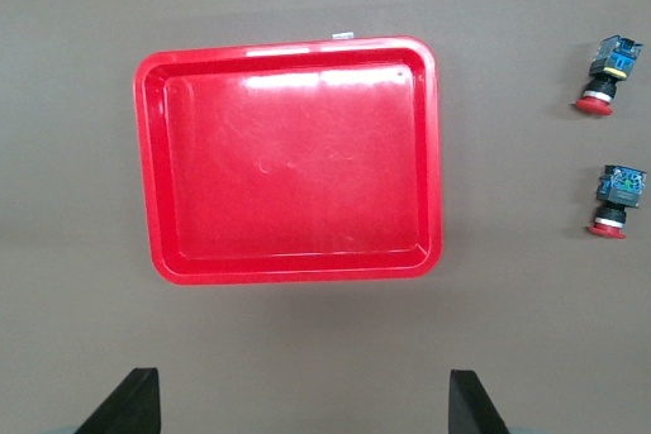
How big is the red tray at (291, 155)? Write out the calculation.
Physical span ≈ 33.0 cm
Edge pixels: (143, 172), (438, 154)
Apparent span = √((438 - 143)² + (172 - 154)²) = 296 px
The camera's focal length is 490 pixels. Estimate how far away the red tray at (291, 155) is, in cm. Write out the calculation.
Distance from the camera = focal length × physical span / apparent span = 490 × 33.0 / 296 = 54.6 cm
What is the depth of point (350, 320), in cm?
58.9
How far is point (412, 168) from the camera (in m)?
0.56
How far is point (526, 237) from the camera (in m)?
0.56
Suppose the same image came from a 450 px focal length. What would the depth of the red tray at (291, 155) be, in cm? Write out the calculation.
Distance from the camera = focal length × physical span / apparent span = 450 × 33.0 / 296 = 50.2 cm
